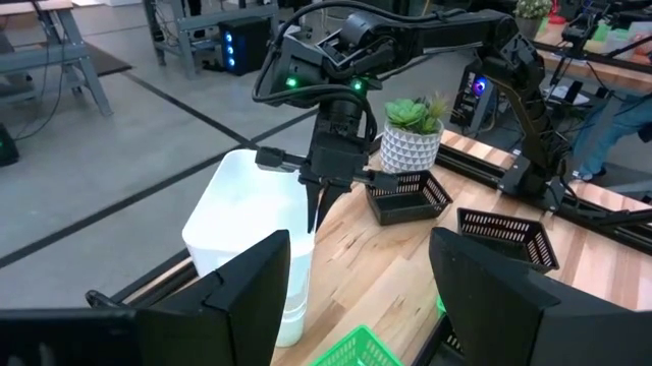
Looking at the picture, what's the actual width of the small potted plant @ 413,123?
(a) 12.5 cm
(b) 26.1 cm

a

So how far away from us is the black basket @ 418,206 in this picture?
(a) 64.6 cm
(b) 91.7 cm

a

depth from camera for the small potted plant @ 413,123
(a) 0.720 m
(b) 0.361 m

a

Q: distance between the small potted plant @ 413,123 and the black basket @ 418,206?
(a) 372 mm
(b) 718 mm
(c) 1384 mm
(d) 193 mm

d

